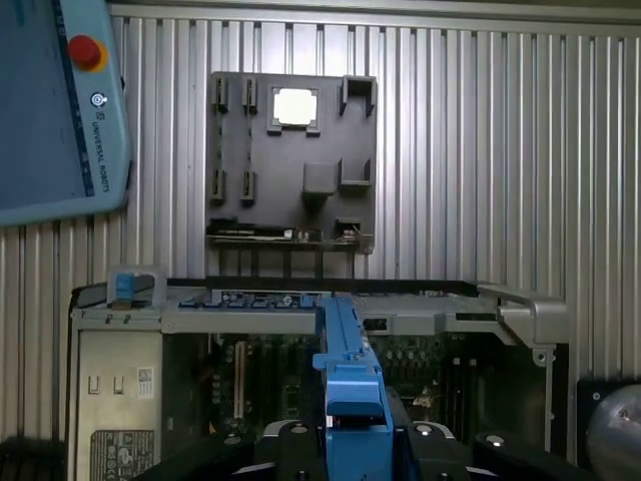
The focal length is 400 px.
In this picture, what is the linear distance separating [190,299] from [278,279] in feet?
0.40

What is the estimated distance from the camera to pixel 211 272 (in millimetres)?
477

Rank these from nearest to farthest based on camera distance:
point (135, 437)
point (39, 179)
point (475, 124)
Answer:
point (135, 437), point (39, 179), point (475, 124)

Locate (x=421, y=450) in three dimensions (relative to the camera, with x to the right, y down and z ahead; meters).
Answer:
(0.023, 0.047, 0.089)

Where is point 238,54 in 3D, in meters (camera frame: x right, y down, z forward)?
(-0.100, -0.235, 0.484)

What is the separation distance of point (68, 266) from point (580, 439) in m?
0.69

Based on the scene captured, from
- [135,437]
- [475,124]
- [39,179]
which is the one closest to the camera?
[135,437]

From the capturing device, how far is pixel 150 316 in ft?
1.03

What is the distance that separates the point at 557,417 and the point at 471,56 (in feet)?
1.39

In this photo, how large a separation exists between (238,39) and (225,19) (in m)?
0.03

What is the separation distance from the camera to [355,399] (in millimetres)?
106

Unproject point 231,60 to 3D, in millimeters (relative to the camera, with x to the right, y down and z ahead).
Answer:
(-108, -227, 482)

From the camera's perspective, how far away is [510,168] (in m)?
0.50

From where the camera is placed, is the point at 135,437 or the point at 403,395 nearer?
the point at 135,437

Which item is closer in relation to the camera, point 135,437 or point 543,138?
point 135,437

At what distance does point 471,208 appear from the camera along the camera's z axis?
498 mm

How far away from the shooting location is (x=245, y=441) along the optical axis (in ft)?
0.30

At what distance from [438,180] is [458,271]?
117 mm

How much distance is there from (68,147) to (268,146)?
8.89 inches

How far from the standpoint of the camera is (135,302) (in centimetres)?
33.4

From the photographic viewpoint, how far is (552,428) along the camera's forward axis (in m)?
0.33

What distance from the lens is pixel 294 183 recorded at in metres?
0.48

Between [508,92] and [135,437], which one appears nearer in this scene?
[135,437]
